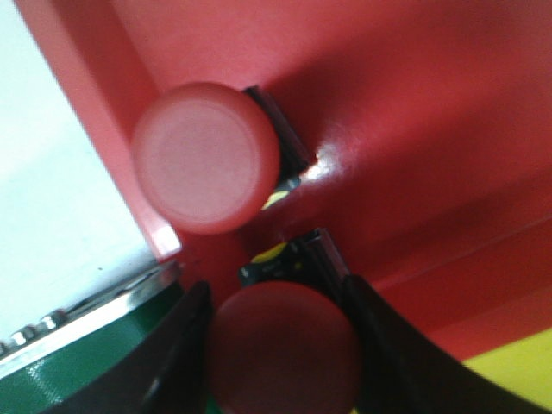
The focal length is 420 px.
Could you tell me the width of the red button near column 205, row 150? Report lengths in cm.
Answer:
Roughly 3.8 centimetres
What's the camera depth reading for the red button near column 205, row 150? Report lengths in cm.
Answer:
Roughly 10.6 centimetres
